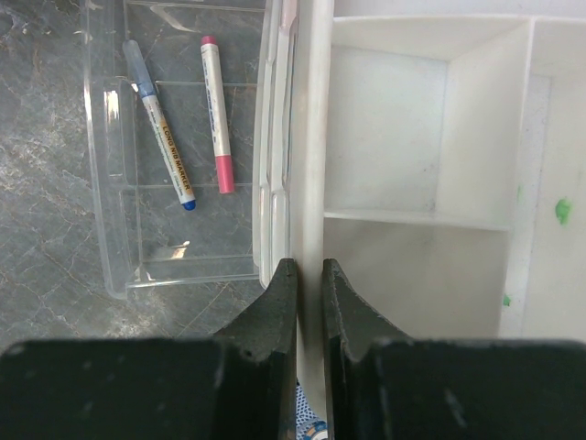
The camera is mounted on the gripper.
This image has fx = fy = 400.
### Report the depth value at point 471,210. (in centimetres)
I'd estimate 14.5 centimetres.

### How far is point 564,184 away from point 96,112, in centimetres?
It comes to 32.2 centimetres.

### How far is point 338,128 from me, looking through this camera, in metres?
Depth: 0.153 metres.

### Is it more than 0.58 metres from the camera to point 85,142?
No.

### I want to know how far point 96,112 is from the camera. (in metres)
Estimated at 0.321 metres.

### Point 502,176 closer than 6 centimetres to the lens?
No.

